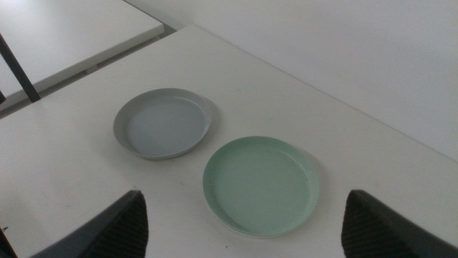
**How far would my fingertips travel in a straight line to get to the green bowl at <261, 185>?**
42.5 centimetres

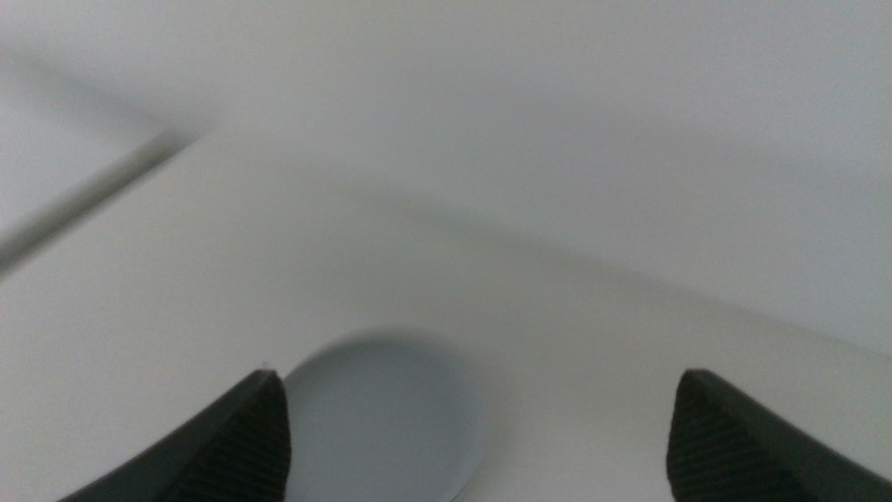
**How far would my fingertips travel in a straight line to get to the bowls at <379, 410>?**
44.3 centimetres

